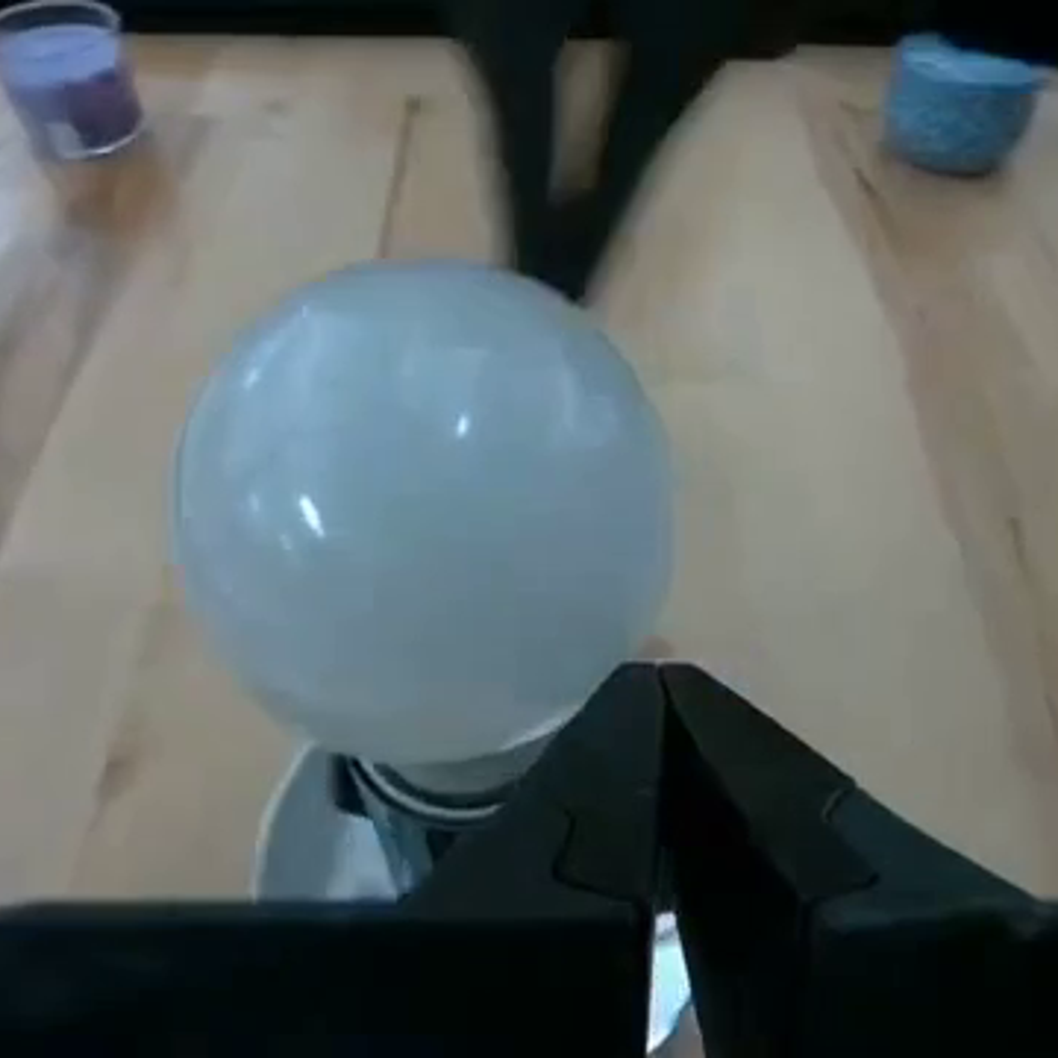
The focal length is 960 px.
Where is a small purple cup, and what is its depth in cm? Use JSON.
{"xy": [66, 74], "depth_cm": 36.4}
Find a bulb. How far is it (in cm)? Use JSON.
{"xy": [430, 501], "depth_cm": 9.5}
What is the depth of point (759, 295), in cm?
34.1
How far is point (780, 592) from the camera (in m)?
0.26
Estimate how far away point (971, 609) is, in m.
0.26
